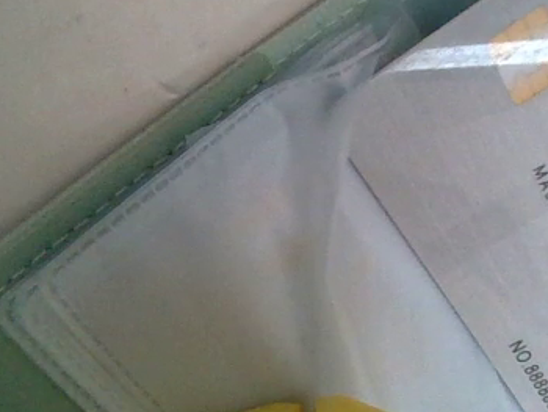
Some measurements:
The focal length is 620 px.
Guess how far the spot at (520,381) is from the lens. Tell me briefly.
Estimated at 112 mm.

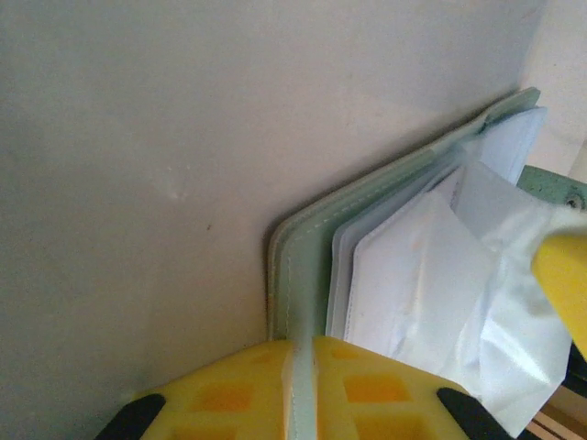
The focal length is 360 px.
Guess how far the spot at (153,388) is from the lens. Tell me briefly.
Estimated at 64 mm.

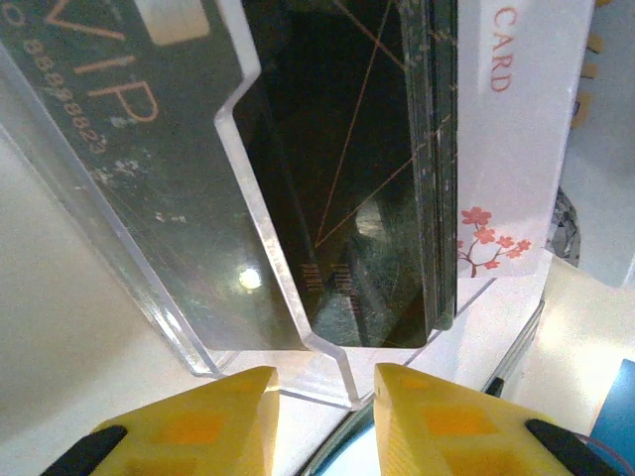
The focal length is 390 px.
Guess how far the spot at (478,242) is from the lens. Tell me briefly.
Estimated at 90 mm.

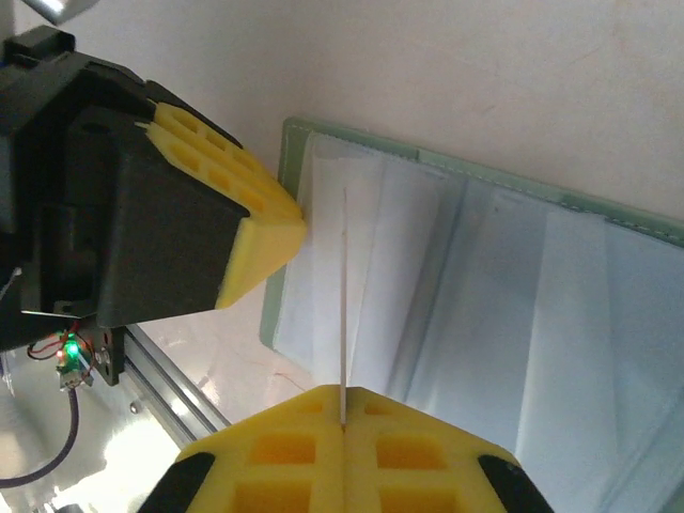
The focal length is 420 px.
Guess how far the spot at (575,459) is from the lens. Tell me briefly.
Estimated at 115 mm.

